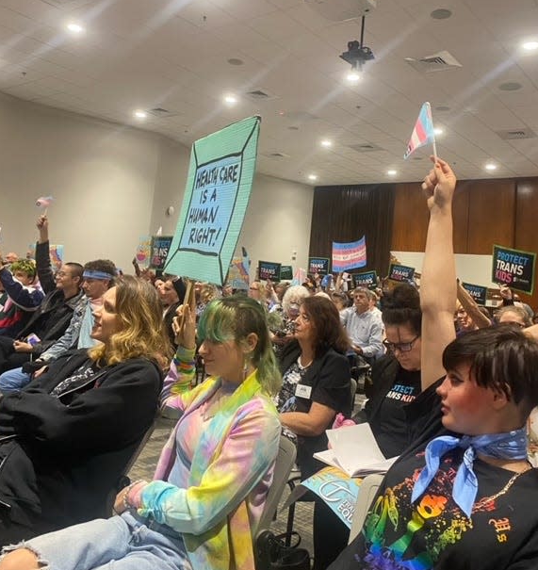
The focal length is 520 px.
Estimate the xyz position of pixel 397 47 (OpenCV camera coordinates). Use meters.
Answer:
(1.58, -2.93, 6.40)

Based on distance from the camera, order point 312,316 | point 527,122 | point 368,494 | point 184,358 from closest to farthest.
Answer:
point 368,494, point 184,358, point 312,316, point 527,122

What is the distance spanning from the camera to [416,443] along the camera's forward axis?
136 cm

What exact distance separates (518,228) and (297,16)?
9.47m

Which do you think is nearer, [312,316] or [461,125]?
[312,316]

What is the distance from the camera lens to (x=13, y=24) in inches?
262

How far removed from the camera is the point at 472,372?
1.17m

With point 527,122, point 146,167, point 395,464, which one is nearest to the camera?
point 395,464

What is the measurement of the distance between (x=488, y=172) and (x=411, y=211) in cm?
251

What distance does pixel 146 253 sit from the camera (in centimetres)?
899

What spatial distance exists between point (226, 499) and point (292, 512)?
3.46 feet

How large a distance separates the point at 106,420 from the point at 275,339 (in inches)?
129

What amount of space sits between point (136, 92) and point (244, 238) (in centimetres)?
601

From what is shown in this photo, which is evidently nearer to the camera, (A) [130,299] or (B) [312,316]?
(A) [130,299]

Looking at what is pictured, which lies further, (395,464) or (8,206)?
(8,206)

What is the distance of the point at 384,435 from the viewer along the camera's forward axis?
7.45ft

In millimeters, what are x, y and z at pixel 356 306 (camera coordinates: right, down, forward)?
(1053, 261, 6196)

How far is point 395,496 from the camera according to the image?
121 centimetres

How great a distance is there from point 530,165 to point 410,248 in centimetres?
394

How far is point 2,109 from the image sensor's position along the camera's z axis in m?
9.31

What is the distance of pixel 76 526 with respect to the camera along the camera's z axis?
143cm

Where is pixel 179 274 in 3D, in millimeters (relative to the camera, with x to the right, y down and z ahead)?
(-329, -38, 1892)

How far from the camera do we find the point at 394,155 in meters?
11.8
